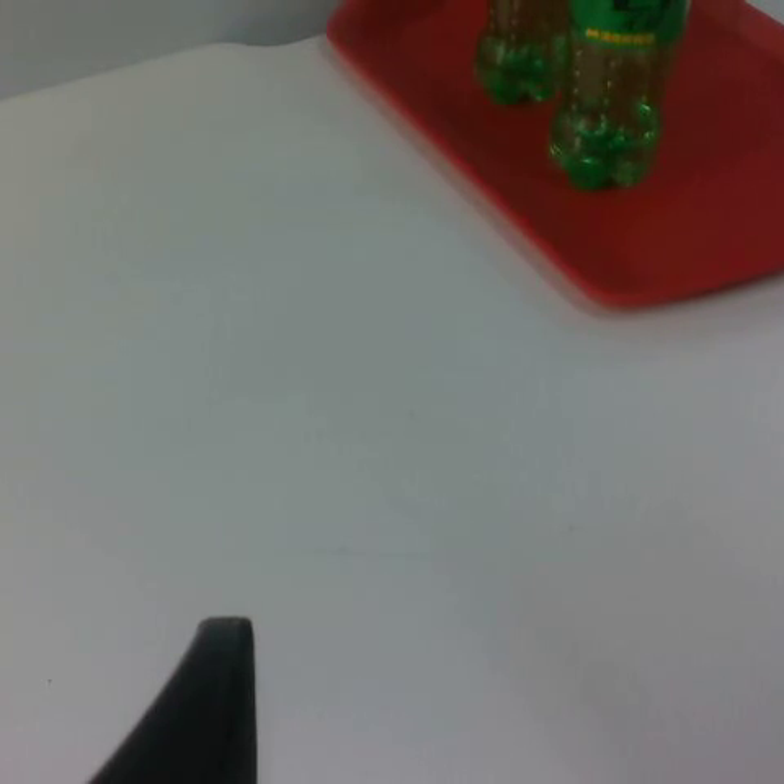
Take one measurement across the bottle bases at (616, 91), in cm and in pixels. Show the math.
Actual size ~ 5.4 cm
Edge pixels: (562, 83), (661, 99)
Apparent size = sqrt((661 - 562)**2 + (99 - 83)**2) = 100 px
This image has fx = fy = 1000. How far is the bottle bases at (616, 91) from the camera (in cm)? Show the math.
Depth = focal length * actual size / apparent size = 1000 * 5.4 / 100 = 54.0 cm
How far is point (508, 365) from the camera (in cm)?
51.5
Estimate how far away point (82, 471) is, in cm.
49.7
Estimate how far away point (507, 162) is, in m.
0.618
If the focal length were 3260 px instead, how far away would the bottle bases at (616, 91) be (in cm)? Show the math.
Depth = focal length * actual size / apparent size = 3260 * 5.4 / 100 = 176.0 cm
